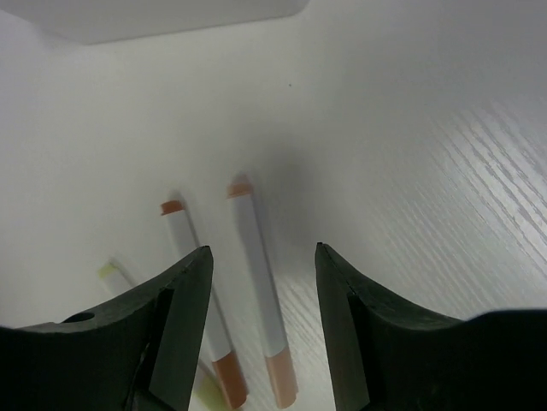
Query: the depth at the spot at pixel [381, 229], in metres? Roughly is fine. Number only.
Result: 0.16
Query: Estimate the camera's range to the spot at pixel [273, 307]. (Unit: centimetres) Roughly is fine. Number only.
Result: 18
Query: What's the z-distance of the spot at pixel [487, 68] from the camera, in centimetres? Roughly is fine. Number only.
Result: 14
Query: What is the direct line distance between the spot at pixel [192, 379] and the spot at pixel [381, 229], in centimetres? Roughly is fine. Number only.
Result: 10
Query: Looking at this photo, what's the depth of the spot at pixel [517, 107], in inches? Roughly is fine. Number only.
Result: 5
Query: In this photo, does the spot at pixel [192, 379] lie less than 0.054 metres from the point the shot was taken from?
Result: no
